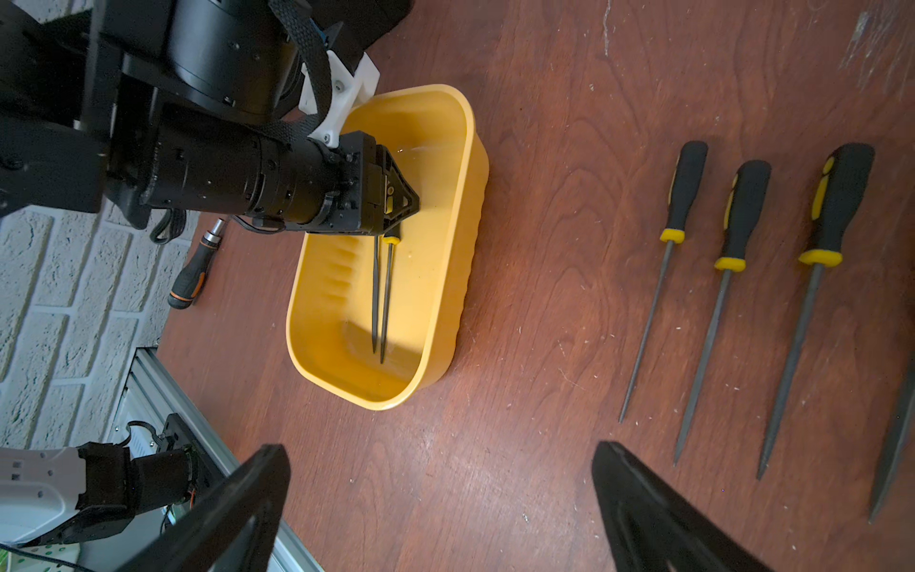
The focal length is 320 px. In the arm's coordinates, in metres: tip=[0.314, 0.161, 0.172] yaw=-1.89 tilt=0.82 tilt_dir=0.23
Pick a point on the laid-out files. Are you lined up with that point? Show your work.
Laid-out files: pixel (739, 221)
Going straight down, the gripper lands at: (552, 399)
Offset right in the picture ≈ 0.113 m
Offset up in the picture ≈ 0.101 m
Picture right, in the arm's axes = (cos(yaw), sin(yaw)) = (cos(-1.89), sin(-1.89)) = (-0.314, -0.949)
Picture up, in the arm's axes = (-sin(yaw), cos(yaw)) = (0.949, -0.314)
Move = offset right × picture right + offset up × picture up = 0.113 × (-0.314, -0.949) + 0.101 × (0.949, -0.314) = (0.060, -0.139) m
New position = tip + move = (0.314, 0.161) + (0.060, -0.139) = (0.374, 0.022) m
Distance to move = √(0.060² + (-0.139)²) = 0.151 m
Lined up (within 0.02 m)? 0.151 ≥ 0.02, so no
